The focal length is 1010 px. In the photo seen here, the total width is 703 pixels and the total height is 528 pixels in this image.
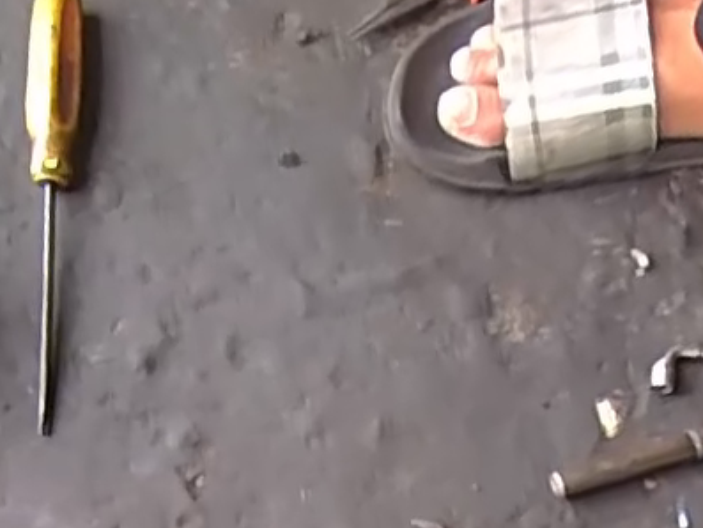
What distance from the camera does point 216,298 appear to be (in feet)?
1.752

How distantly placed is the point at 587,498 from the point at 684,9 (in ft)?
0.836

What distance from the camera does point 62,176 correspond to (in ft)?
1.738

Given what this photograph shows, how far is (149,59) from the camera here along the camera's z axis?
570 millimetres

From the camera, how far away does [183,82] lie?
1.864ft

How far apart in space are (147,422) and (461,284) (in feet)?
0.596

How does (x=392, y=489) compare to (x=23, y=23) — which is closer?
(x=392, y=489)

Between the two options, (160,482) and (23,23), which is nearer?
(160,482)

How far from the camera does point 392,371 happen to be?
0.533 m

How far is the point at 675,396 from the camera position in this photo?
544mm

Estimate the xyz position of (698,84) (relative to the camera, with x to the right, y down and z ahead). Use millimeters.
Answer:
(171, -88, 537)

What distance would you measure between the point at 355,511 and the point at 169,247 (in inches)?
6.68

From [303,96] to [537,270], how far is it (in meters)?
0.163

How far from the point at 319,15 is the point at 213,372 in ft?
0.721

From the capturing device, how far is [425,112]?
0.571 meters

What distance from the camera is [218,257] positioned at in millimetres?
538

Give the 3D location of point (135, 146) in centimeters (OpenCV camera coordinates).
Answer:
(-11.9, -6.4, 55.0)

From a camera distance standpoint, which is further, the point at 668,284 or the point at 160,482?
the point at 668,284

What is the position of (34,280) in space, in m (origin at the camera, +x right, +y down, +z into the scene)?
(-0.167, 0.009, 0.517)

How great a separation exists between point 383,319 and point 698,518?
0.610 ft

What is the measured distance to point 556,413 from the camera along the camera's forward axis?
531 millimetres
